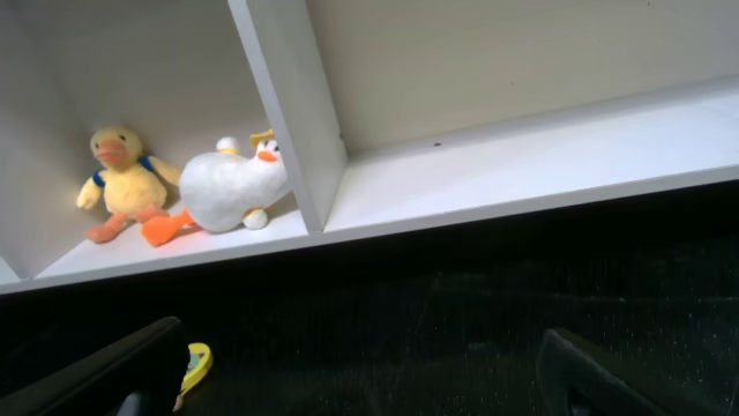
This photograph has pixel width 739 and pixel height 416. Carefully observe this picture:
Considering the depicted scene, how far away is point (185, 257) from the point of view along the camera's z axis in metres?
0.349

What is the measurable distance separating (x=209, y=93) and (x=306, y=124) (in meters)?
0.177

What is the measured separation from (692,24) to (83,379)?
22.61 inches

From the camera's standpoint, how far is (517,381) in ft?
0.844

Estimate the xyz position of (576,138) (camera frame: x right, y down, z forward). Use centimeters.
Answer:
(20.8, -7.3, 37.4)

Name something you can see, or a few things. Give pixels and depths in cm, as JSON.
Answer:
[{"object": "yellow toy", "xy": [198, 366], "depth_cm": 32.2}]

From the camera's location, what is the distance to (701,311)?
0.893 feet

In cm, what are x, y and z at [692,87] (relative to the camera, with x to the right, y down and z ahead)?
(36.3, -13.9, 42.0)

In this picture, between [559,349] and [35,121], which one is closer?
[559,349]

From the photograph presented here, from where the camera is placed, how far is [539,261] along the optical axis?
356 mm

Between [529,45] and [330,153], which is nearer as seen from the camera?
[330,153]

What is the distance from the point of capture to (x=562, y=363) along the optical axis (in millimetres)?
87

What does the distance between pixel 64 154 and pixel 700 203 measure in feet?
2.264

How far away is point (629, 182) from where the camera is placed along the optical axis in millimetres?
281

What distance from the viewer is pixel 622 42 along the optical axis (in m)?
0.418

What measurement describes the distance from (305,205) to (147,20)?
0.960 feet

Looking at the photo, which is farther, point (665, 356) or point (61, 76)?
point (61, 76)

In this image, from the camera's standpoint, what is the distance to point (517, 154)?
1.223 ft
